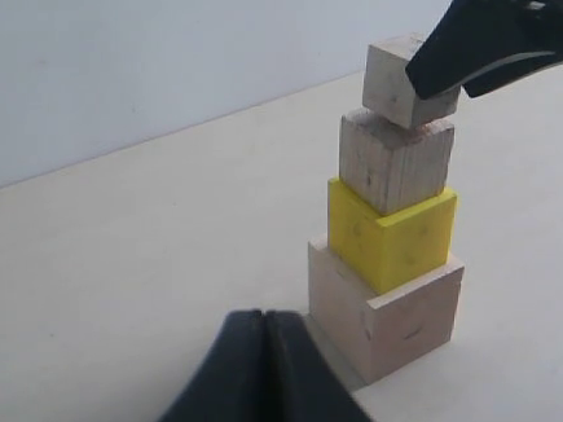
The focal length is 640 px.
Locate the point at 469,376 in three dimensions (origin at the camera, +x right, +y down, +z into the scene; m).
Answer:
(0.125, 0.110, 0.438)

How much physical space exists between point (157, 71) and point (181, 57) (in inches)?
1.13

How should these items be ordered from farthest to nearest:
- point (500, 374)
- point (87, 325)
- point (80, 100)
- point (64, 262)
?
1. point (80, 100)
2. point (64, 262)
3. point (87, 325)
4. point (500, 374)

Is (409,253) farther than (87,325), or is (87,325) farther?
(87,325)

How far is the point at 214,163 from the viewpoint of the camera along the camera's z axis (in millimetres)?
633

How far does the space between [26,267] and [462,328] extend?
0.346 meters

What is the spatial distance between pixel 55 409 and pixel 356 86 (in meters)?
0.490

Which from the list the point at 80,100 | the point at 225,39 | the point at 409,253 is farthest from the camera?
the point at 225,39

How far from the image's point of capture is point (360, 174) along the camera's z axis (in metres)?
0.368

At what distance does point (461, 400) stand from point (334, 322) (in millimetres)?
94

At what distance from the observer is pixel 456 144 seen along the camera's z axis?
652 millimetres

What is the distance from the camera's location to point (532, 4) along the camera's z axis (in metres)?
0.276

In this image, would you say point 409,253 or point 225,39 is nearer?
point 409,253

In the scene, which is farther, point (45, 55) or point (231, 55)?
point (231, 55)

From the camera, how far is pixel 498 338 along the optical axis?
46.2 cm

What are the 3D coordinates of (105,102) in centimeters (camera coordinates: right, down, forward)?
(-17.2, -10.6, 61.7)

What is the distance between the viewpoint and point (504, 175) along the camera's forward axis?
0.611 metres

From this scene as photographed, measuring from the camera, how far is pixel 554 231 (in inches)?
21.61

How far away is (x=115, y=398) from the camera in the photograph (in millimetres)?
428

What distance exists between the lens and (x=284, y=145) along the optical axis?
0.655m

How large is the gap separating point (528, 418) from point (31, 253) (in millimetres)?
397

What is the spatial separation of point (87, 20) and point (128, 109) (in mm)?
102

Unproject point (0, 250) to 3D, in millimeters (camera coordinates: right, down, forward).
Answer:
(-239, 33, 539)
